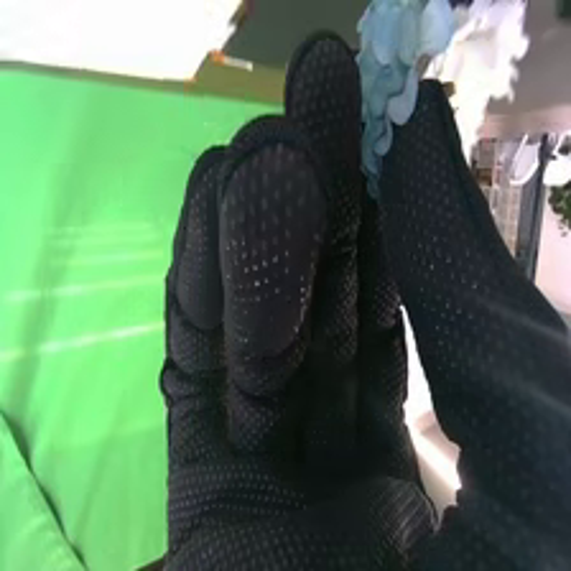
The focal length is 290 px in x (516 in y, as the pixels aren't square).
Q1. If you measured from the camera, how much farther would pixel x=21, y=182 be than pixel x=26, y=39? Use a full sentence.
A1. Taking pixel x=26, y=39 as the reference, pixel x=21, y=182 is farther away by 26.6 in.

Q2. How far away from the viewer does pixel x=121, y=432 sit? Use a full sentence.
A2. Pixel x=121, y=432 appears at a camera distance of 41.5 in.

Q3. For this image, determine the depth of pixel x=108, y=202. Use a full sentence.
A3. From where the picture was taken, pixel x=108, y=202 is about 38.0 in away.

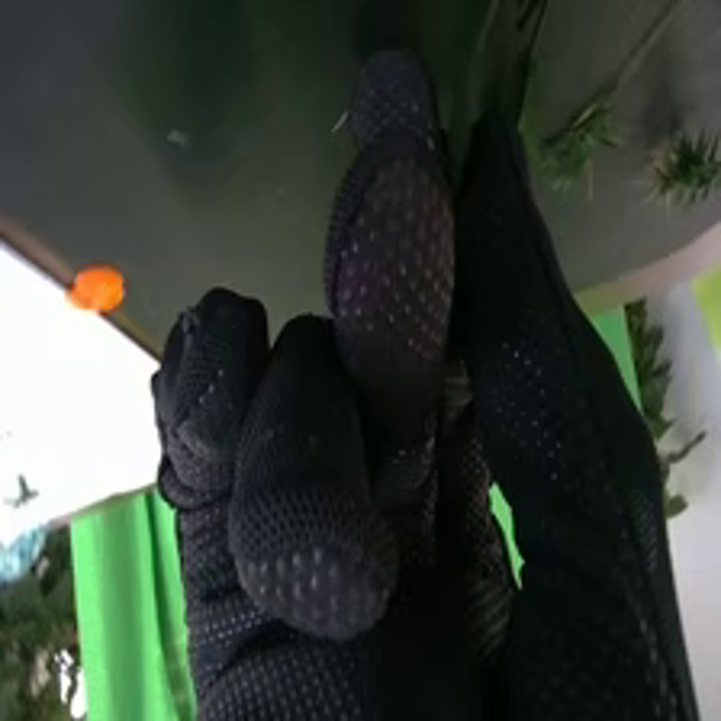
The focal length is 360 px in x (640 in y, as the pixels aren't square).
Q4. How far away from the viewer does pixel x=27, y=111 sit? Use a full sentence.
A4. Pixel x=27, y=111 appears at a camera distance of 3.0 in.

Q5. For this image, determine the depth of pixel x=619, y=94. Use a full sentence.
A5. From where the picture was taken, pixel x=619, y=94 is about 5.2 in away.

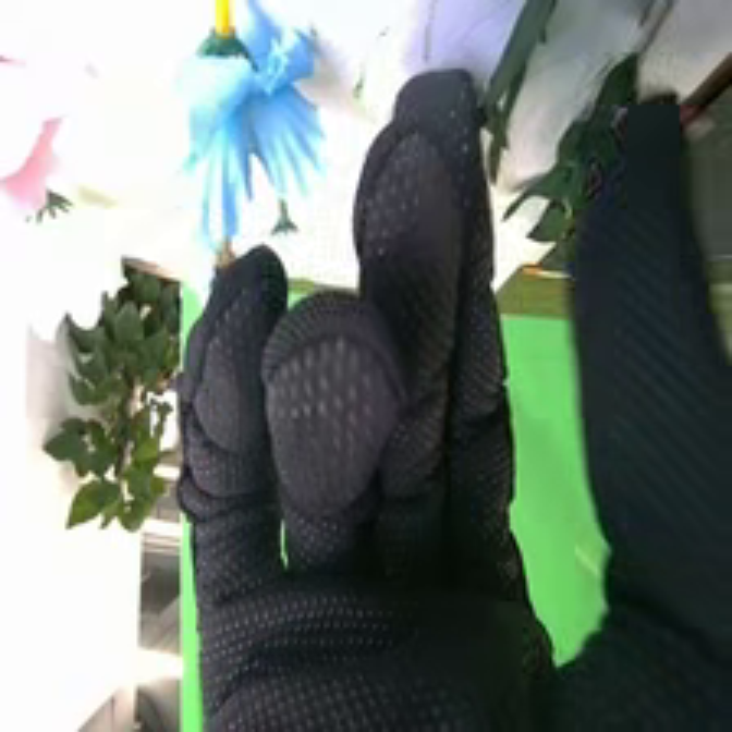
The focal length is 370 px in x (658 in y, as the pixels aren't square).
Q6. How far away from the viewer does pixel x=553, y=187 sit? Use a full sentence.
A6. Pixel x=553, y=187 appears at a camera distance of 5.1 in.

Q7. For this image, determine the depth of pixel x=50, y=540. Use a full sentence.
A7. From where the picture was taken, pixel x=50, y=540 is about 95.7 in away.

